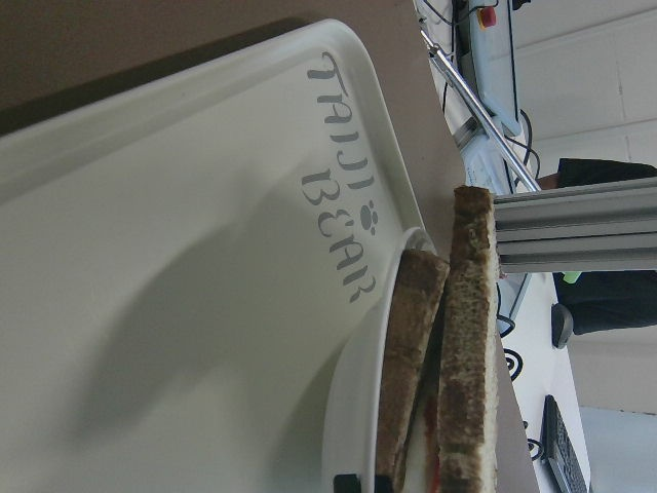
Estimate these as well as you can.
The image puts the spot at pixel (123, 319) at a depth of 6.0 inches.
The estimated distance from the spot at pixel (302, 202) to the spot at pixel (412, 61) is 7.0 inches.
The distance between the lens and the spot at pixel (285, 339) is 8.5 inches.
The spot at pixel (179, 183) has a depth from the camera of 6.8 inches.
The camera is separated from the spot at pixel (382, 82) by 12.2 inches.
